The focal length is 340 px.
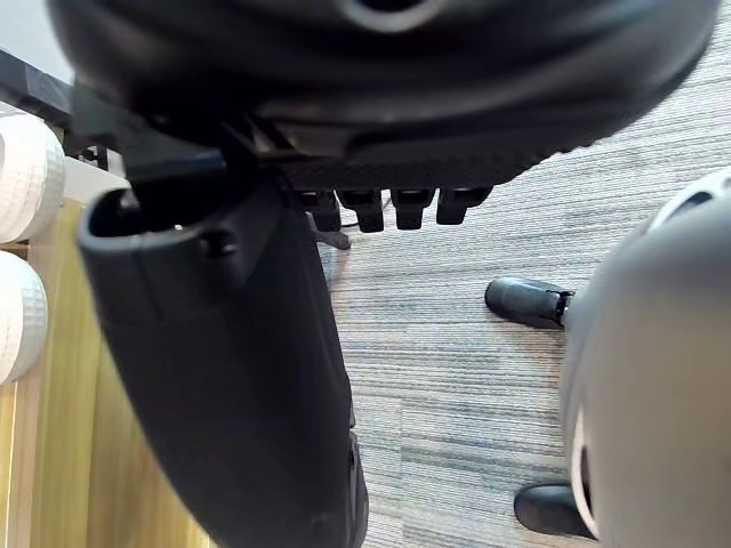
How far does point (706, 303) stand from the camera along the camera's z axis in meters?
0.13

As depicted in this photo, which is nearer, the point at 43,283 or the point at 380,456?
the point at 43,283

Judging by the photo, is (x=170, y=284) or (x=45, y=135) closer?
(x=170, y=284)

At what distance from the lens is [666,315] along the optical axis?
14.7 cm

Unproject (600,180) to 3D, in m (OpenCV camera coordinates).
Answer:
(0.351, -0.156, 0.527)

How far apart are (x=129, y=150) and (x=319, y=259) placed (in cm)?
3.4

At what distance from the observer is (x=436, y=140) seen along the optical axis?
0.165ft

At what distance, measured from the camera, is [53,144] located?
210 mm

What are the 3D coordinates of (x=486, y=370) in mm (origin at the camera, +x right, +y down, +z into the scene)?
(183, 144, 555)

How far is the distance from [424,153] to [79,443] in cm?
36.6

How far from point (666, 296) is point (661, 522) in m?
0.10

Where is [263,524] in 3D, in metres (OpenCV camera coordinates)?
(-0.021, 0.045, 0.064)

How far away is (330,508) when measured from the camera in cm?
7.1

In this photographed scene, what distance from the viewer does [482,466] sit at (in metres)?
0.54

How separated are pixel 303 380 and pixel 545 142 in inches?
2.13

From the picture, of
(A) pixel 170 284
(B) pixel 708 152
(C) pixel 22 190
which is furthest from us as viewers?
(B) pixel 708 152

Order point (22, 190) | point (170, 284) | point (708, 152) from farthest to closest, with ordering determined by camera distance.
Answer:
point (708, 152)
point (22, 190)
point (170, 284)

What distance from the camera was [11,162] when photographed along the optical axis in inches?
7.84

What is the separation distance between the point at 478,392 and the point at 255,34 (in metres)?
0.59

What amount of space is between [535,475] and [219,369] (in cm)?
60.2

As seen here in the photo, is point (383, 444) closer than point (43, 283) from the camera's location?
No

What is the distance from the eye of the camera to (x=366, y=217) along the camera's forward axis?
0.410ft

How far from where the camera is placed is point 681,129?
19.56 inches
